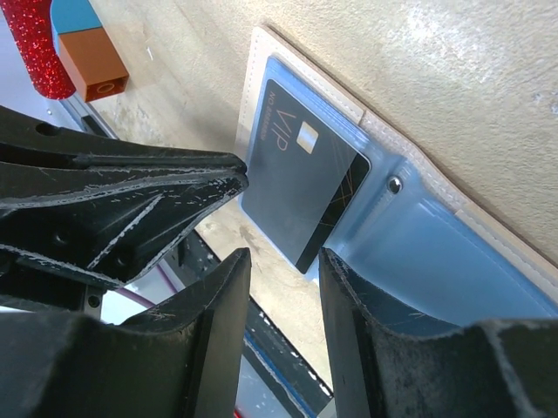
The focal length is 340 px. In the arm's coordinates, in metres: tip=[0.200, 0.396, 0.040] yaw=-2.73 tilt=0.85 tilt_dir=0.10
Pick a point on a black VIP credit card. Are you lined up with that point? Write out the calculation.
Black VIP credit card: pixel (307, 174)
Going straight down, the gripper lands at: (311, 237)
Offset right in the image ≈ -0.003 m
Offset up in the image ≈ 0.033 m
Image right, in the arm's axes = (cos(yaw), sin(yaw)) = (cos(-2.73), sin(-2.73)) = (-0.916, -0.400)
Image up, in the arm's axes = (-sin(yaw), cos(yaw)) = (0.400, -0.916)
Move = offset right · image right + offset up · image up = -0.003 · (-0.916, -0.400) + 0.033 · (0.400, -0.916) = (0.016, -0.029) m
New position = tip + move = (0.200, 0.396) + (0.016, -0.029) = (0.216, 0.367) m
Length of the move = √(0.016² + (-0.029)²) = 0.033 m
Lined up (within 0.02 m)? 0.033 ≥ 0.02, so no
